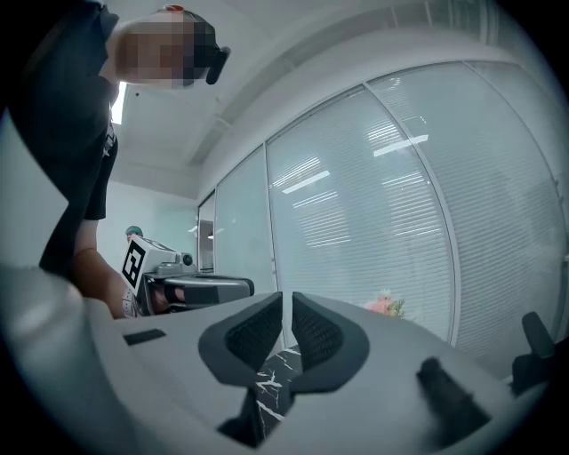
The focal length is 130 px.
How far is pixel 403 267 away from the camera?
529 mm

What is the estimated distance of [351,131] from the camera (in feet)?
2.508

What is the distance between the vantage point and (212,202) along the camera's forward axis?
6.894 feet

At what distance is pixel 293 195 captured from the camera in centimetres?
99.6

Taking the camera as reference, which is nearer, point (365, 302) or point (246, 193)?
point (365, 302)

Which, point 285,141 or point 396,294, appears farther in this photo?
point 285,141

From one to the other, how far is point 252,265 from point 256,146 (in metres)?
1.262

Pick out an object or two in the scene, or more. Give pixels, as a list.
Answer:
- flowers (384, 305)

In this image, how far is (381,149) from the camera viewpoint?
634mm

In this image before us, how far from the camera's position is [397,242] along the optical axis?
1.845 ft

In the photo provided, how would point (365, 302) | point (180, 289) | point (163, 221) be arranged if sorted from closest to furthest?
point (180, 289)
point (365, 302)
point (163, 221)

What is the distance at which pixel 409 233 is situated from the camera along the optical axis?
0.529 metres

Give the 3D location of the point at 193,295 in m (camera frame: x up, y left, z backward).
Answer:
(-0.078, 0.104, -0.124)

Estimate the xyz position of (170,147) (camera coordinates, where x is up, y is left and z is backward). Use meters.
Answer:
(1.718, 2.490, -2.114)

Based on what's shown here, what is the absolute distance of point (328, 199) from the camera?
32.58 inches

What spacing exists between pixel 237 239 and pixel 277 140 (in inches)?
42.61

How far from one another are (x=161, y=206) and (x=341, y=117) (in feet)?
10.283

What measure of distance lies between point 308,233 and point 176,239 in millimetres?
2522
